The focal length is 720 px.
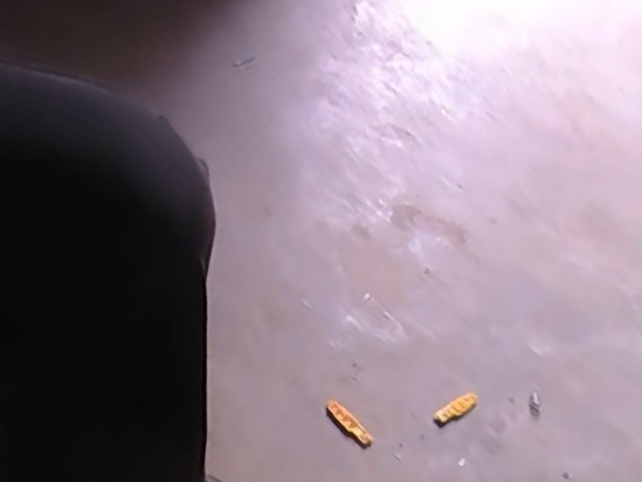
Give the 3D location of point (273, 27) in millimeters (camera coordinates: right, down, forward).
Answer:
(-85, -378, 1275)

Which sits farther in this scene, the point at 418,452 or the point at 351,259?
the point at 351,259

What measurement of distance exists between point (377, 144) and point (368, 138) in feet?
0.054

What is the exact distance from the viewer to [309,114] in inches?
44.79

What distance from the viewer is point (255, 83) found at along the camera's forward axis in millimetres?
1168

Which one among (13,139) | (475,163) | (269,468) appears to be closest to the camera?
(13,139)

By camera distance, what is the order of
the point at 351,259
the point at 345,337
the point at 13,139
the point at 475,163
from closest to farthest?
the point at 13,139, the point at 345,337, the point at 351,259, the point at 475,163

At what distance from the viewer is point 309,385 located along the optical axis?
2.605ft

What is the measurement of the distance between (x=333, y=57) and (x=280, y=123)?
217 mm

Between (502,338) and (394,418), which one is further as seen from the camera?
(502,338)

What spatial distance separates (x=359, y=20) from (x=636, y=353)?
78.8 cm

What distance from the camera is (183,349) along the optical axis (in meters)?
0.427

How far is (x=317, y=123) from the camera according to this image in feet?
3.676

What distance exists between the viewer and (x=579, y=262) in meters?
0.989

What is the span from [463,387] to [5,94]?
604 millimetres

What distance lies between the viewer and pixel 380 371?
2.664ft

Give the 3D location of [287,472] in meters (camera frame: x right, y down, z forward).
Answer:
(-0.034, 0.233, 0.724)

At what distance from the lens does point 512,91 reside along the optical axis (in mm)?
1257

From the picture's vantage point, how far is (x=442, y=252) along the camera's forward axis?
37.87 inches

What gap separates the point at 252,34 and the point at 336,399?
0.703 metres

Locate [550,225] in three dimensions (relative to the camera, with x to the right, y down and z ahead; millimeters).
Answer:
(325, -22, 1025)

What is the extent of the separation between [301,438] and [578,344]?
0.363 m
